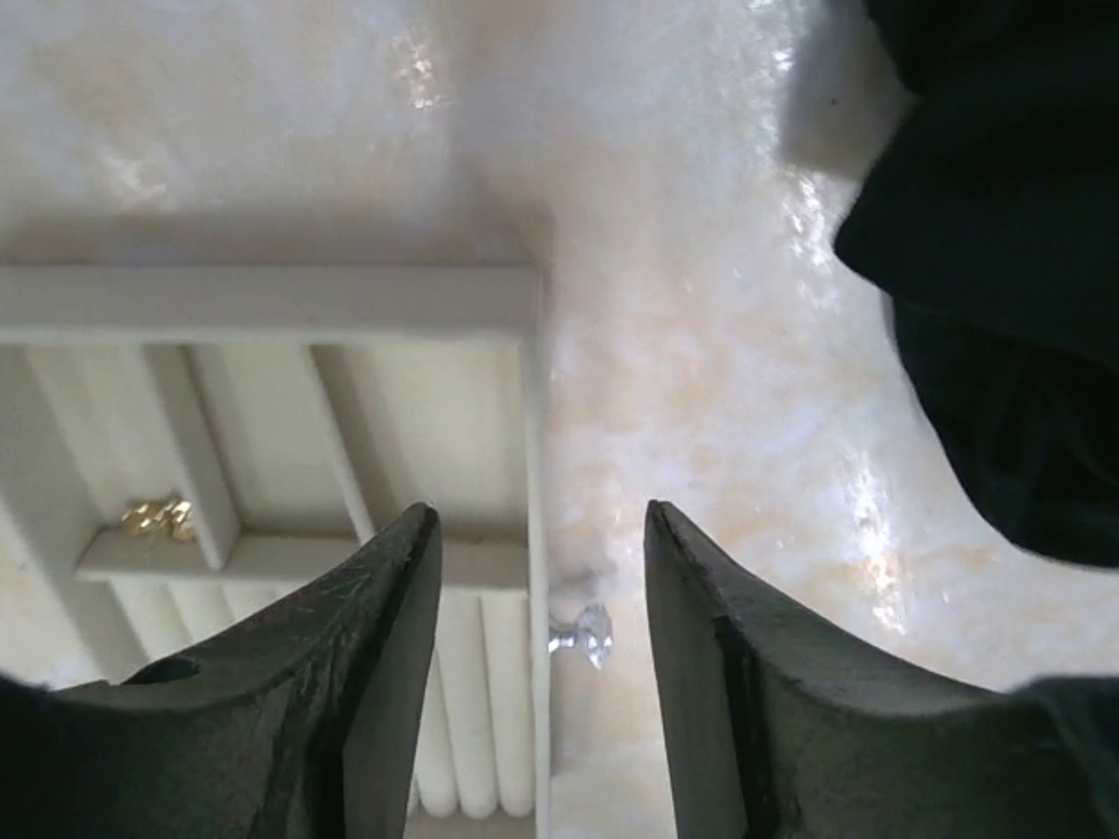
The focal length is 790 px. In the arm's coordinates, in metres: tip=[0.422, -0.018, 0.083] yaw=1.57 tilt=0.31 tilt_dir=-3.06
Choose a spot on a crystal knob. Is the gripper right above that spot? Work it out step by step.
Crystal knob: pixel (587, 634)
Where the gripper would land: (553, 370)
Gap right in the picture ≈ 0.011 m
Gap up in the picture ≈ -0.103 m
Picture right, in the arm's axes = (cos(yaw), sin(yaw)) = (cos(1.57), sin(1.57)) = (0.001, 1.000)
Picture up, in the arm's axes = (-sin(yaw), cos(yaw)) = (-1.000, 0.001)
Move = gap right × picture right + gap up × picture up = 0.011 × (0.001, 1.000) + (-0.103) × (-1.000, 0.001) = (0.103, 0.011) m
Target = tip + move = (0.422, -0.018) + (0.103, 0.011) = (0.525, -0.007) m
Distance to move = √(0.103² + 0.011²) = 0.104 m
Lined up (within 0.02 m)? 0.104 ≥ 0.02, so no
